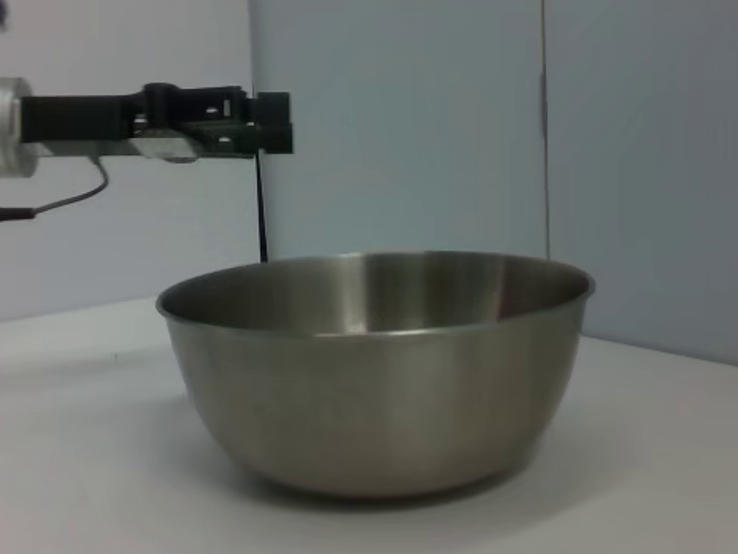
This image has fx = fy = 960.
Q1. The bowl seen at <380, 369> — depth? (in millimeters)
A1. That's 393 millimeters.

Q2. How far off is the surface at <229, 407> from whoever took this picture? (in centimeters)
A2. Roughly 42.6 centimeters.

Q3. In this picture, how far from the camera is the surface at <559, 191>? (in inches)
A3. 28.4 inches or so.

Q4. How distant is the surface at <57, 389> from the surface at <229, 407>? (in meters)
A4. Around 0.265 meters, point to point.

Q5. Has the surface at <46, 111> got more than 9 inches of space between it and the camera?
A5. Yes.

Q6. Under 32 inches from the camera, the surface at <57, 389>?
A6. Yes.

